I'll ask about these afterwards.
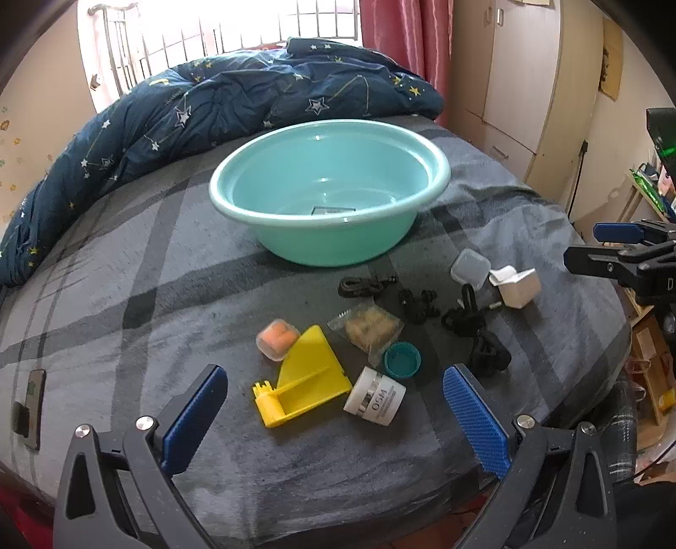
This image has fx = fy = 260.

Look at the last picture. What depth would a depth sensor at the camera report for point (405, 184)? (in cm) 32.2 centimetres
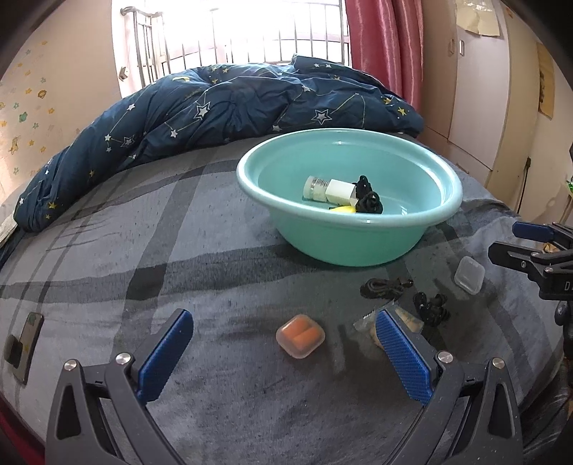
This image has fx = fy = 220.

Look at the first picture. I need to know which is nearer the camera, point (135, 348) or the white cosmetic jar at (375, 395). The white cosmetic jar at (375, 395)
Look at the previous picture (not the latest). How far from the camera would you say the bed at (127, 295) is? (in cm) 28.1 centimetres
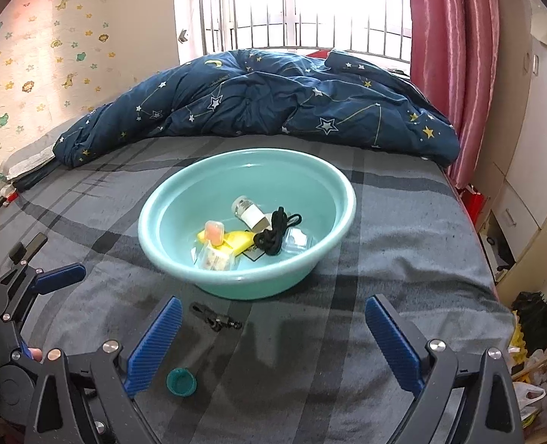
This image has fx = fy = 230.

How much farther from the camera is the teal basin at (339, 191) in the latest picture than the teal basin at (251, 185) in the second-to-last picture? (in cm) 8.8 centimetres
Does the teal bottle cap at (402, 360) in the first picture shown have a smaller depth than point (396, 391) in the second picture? Nope
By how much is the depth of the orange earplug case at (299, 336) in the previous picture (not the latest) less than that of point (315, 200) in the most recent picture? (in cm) 17.1 centimetres
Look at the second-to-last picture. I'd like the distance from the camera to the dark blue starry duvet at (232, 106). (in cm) 52.4 centimetres
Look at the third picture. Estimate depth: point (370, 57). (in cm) 131.3 centimetres
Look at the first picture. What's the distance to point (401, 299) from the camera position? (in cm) 24.6 centimetres
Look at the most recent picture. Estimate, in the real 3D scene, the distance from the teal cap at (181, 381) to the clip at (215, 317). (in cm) 8.3 centimetres
